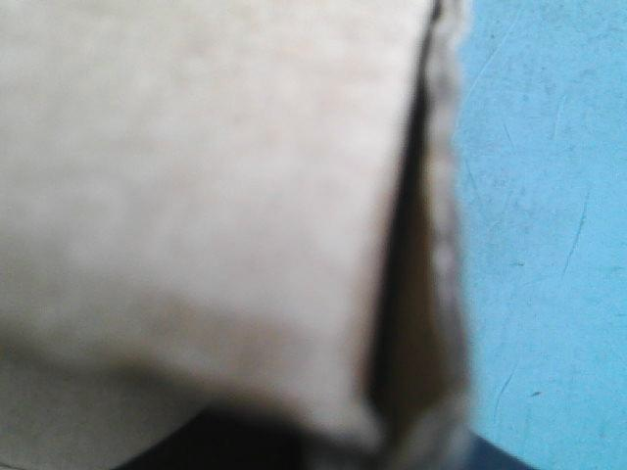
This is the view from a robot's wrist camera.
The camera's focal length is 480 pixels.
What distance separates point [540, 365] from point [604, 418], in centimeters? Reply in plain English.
Approximately 3.4 cm.

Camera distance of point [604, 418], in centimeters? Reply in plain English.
21.2 cm, roughly.

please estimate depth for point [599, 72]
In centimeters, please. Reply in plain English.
Close to 25.6 cm.

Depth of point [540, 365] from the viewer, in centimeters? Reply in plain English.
Roughly 21.8 cm from the viewpoint.

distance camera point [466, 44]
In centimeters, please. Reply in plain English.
Somewhere near 26.1 cm.

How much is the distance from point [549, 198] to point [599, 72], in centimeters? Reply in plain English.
7.6 cm or so.

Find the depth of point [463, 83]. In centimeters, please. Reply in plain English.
Roughly 25.5 cm from the viewpoint.

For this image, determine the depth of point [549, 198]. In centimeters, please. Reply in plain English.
Approximately 23.9 cm.

